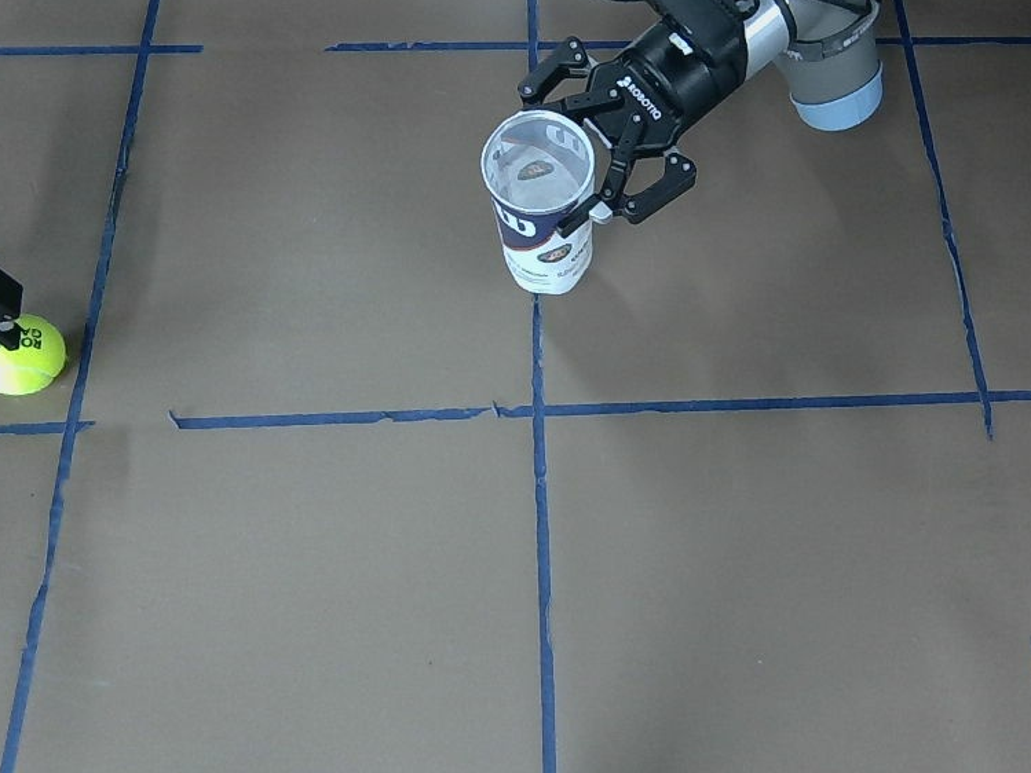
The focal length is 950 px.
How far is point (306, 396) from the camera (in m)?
0.834
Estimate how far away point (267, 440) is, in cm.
81.5
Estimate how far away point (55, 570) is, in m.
0.762
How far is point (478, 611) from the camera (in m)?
0.763
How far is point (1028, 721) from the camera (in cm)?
74.5
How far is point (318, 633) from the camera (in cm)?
75.5
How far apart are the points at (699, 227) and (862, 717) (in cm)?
44.6
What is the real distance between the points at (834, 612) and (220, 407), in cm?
54.6
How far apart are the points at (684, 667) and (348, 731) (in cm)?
26.3
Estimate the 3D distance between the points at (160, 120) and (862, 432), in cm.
73.6
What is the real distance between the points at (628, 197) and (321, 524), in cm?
37.8
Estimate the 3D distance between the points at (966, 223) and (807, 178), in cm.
16.1
